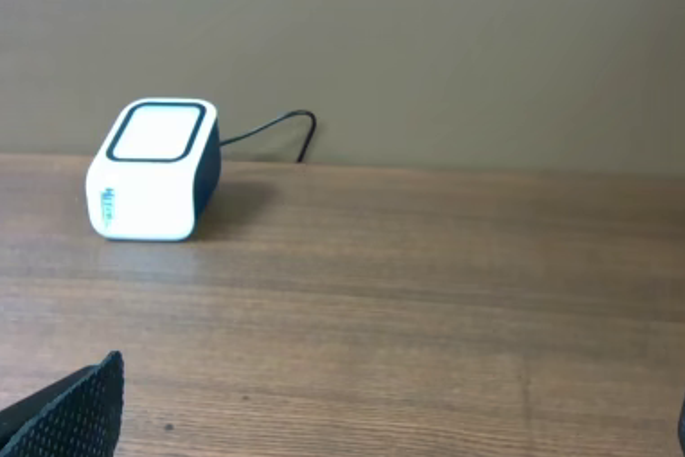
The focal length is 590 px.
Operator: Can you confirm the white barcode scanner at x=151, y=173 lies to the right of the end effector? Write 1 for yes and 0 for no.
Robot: 0
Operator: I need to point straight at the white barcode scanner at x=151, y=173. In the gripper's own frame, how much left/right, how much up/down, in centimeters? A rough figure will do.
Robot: 20 centimeters left and 12 centimeters down
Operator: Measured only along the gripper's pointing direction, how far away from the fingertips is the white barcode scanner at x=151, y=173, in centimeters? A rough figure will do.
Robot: roughly 36 centimeters
